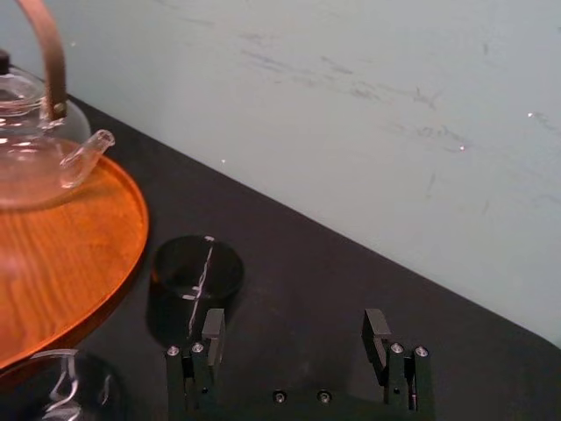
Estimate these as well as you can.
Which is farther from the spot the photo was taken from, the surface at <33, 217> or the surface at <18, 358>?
Ranking the surface at <33, 217> and the surface at <18, 358> by depth, the farther comes out as the surface at <33, 217>.

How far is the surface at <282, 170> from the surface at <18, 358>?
The direct distance between the surface at <282, 170> and the surface at <18, 358> works out to 33.5 centimetres.

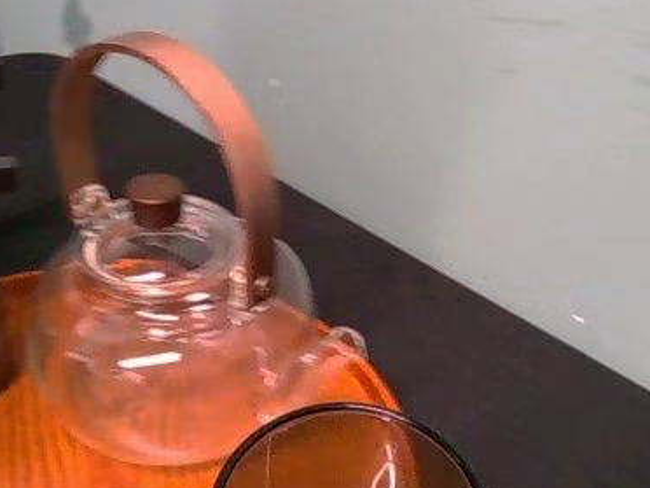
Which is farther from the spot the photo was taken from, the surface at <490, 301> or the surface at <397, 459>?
Ranking the surface at <490, 301> and the surface at <397, 459> by depth, the farther comes out as the surface at <490, 301>.

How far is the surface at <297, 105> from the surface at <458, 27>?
The direct distance between the surface at <297, 105> and the surface at <458, 27> works out to 17.4 centimetres.

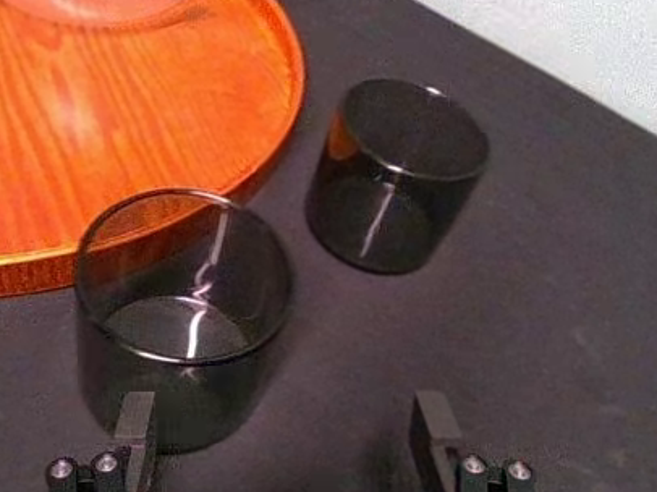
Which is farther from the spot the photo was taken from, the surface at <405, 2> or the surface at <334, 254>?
Ranking the surface at <405, 2> and the surface at <334, 254> by depth, the farther comes out as the surface at <405, 2>.

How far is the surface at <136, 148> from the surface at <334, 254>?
The direct distance between the surface at <136, 148> and the surface at <334, 254> works out to 10.6 centimetres.

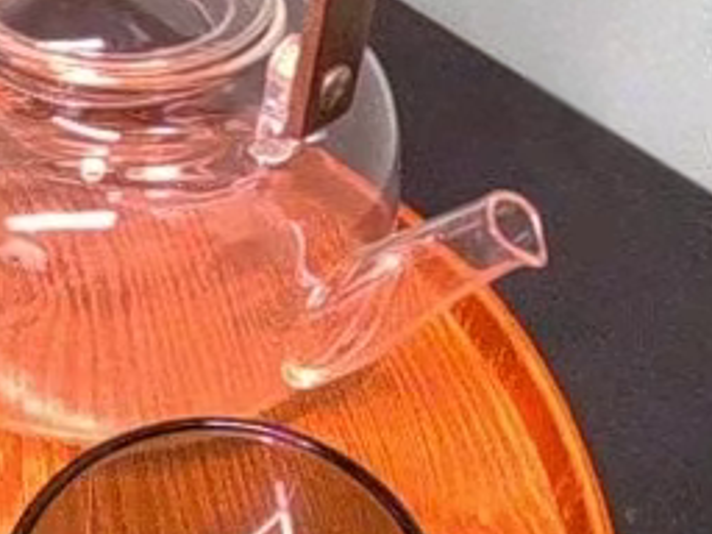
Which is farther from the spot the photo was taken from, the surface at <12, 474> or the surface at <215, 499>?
Ranking the surface at <12, 474> and the surface at <215, 499> by depth, the farther comes out as the surface at <12, 474>.

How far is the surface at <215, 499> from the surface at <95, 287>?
The direct distance between the surface at <215, 499> and the surface at <95, 287> works out to 5.8 centimetres.

